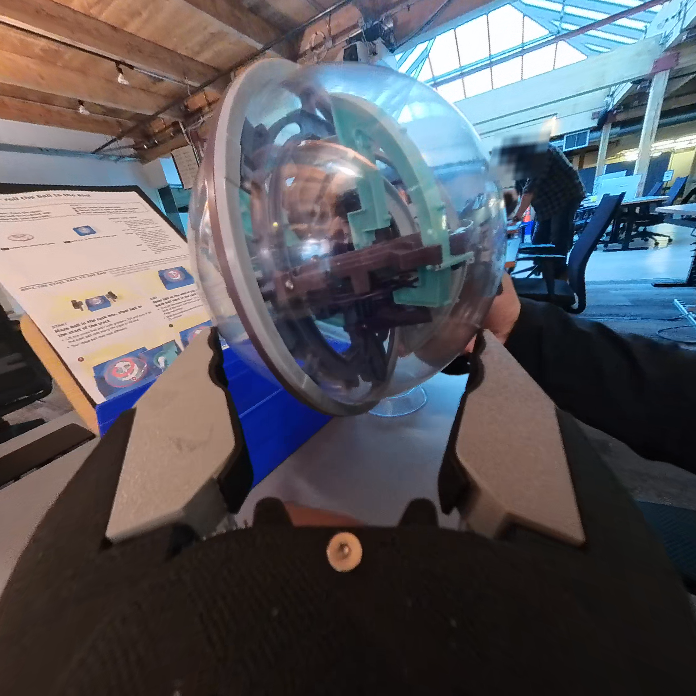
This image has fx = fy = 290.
The point at (428,400) has a depth from the camera of 0.46 m.
From the viewpoint of this photo, the point at (645,138) is 4.99 m away.
distance from the point at (671,74) to the point at (645,138) is roughly 0.98 m
The distance between the camera and the point at (671,74) comes out to 4.81 m.
